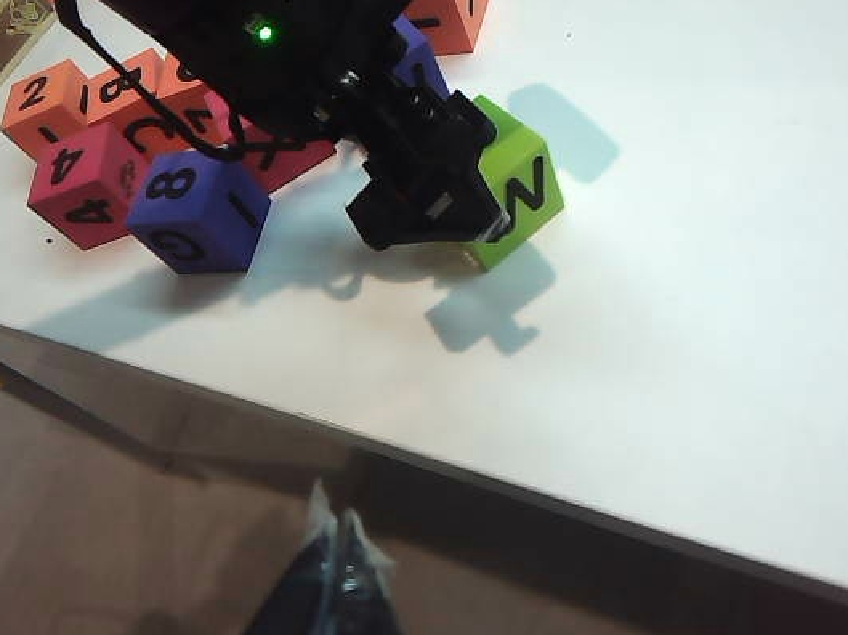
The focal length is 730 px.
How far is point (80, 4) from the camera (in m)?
0.69
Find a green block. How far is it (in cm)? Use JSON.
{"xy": [518, 172], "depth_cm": 32.3}
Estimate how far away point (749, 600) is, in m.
0.88
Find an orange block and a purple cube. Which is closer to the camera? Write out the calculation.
Orange block: pixel (48, 101), depth ≈ 49.8 cm
Purple cube: pixel (197, 214), depth ≈ 37.6 cm
Compare the depths: 37.6 < 49.8
Closer: purple cube
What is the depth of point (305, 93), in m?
0.25
